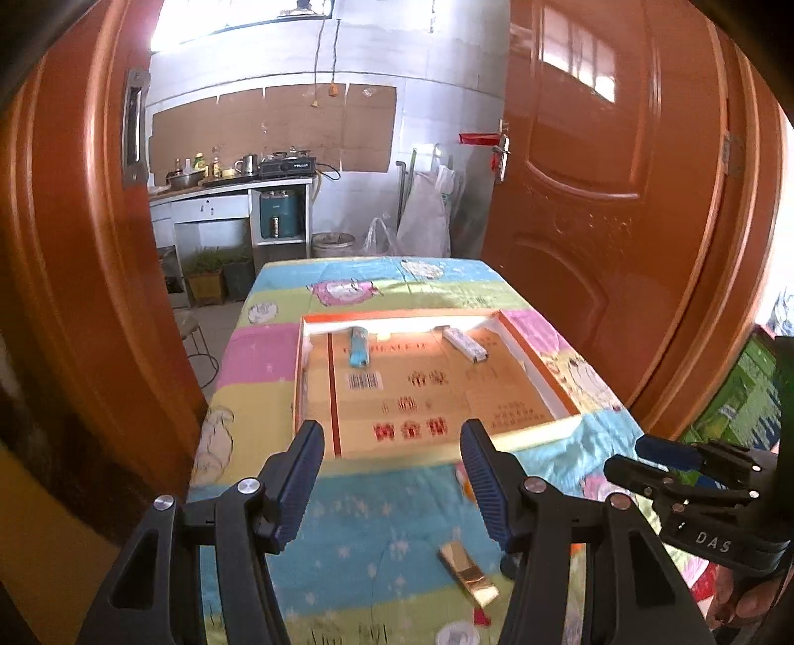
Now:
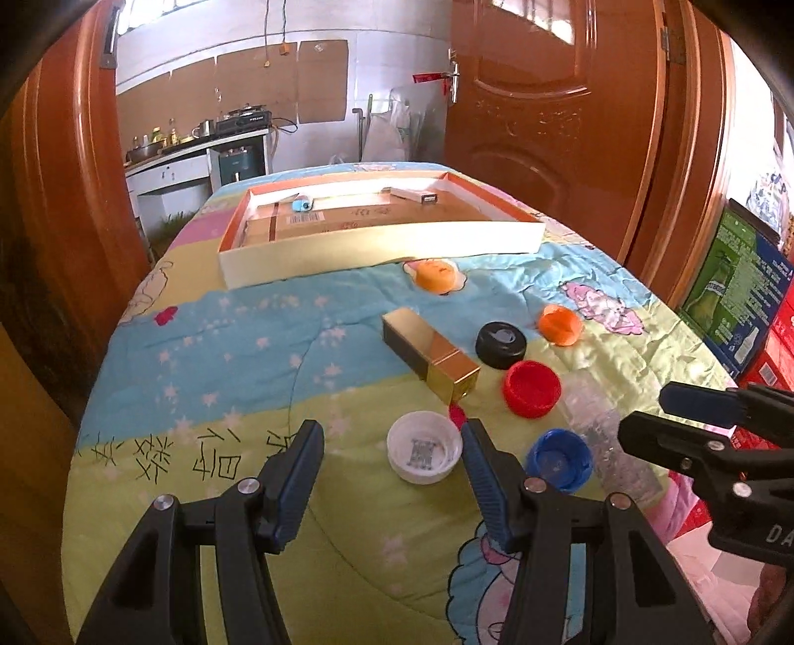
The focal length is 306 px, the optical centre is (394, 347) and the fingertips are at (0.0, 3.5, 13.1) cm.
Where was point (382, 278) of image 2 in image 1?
[438, 486]
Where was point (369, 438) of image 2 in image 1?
[424, 629]
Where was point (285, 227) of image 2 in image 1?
[345, 397]
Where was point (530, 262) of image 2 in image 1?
[561, 454]
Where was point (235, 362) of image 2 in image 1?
[326, 569]
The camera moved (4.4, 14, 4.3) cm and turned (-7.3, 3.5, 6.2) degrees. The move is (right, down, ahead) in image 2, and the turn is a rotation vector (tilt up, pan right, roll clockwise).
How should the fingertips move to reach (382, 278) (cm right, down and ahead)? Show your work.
Match in image 1: (438, 486)
Lens distortion: too large to triangulate
Estimated depth ≈ 22.6 cm
Right of the camera = (x − centre x) × depth ÷ focal length = (382 − 394) × 22.6 ÷ 306 = -0.9 cm
Down from the camera = (y − centre y) × depth ÷ focal length = (278 − 347) × 22.6 ÷ 306 = -5.1 cm
Offset = (right, down, depth) − fingertips = (-0.9, -5.1, 22.6) − (0.0, 3.5, 13.1) = (-0.9, -8.6, 9.5) cm
Between the fingers? no
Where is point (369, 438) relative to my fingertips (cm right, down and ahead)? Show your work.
Match in image 1: (424, 629)
Lens distortion: too large to triangulate
Estimated depth ≈ 13.1 cm
Right of the camera = (x − centre x) × depth ÷ focal length = (369 − 394) × 13.1 ÷ 306 = -1.1 cm
Down from the camera = (y − centre y) × depth ÷ focal length = (438 − 347) × 13.1 ÷ 306 = 3.9 cm
Offset = (right, down, depth) − fingertips = (-1.1, 3.9, 13.1) − (0.0, 3.5, 13.1) = (-1.1, 0.4, 0.0) cm
Between the fingers? yes
